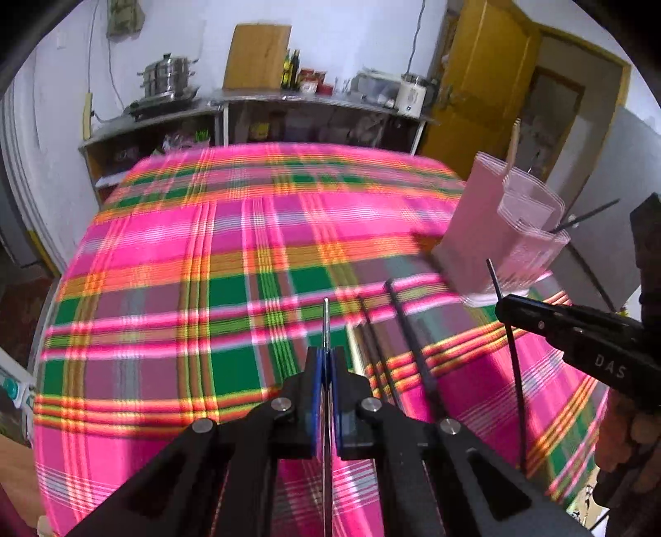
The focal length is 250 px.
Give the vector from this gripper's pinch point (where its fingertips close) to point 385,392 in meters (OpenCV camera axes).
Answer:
(0.045, 0.046, 0.052)

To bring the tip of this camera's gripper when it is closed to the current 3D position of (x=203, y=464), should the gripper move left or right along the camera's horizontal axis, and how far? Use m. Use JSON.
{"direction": "left", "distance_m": 0.033}

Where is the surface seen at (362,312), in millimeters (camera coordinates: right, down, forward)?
(31, 21, 228)

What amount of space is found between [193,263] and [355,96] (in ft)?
5.06

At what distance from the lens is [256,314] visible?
209 mm

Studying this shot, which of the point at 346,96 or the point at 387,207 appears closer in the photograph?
the point at 387,207

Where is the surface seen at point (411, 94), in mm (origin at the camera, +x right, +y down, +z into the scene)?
(429, -995, 962)

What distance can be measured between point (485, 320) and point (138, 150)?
4.868 feet

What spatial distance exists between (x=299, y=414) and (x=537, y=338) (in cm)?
32.9

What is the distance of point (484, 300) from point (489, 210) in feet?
0.35

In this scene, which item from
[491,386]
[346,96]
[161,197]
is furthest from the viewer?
[346,96]

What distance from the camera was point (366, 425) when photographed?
0.07 m

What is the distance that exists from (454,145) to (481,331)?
164.7cm

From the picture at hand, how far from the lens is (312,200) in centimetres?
33.3

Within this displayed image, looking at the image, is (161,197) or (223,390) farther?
(161,197)

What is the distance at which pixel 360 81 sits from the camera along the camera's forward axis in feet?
3.72

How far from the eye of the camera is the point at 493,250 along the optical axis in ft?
0.70

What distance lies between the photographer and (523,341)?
234mm

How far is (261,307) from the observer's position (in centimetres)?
21.4

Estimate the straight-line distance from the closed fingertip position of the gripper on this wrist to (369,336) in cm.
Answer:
9.0

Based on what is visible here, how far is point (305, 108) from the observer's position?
3.964 feet

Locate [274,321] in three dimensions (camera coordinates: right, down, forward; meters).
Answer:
(-0.044, 0.027, 0.207)

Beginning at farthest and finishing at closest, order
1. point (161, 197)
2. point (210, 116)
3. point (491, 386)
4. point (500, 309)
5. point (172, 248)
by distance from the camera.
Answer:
point (210, 116)
point (161, 197)
point (172, 248)
point (491, 386)
point (500, 309)

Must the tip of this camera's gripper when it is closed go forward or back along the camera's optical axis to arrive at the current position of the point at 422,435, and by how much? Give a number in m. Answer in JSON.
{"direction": "back", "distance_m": 0.066}

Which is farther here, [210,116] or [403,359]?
[210,116]

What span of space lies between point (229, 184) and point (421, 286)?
302 millimetres

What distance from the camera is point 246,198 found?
0.32 meters
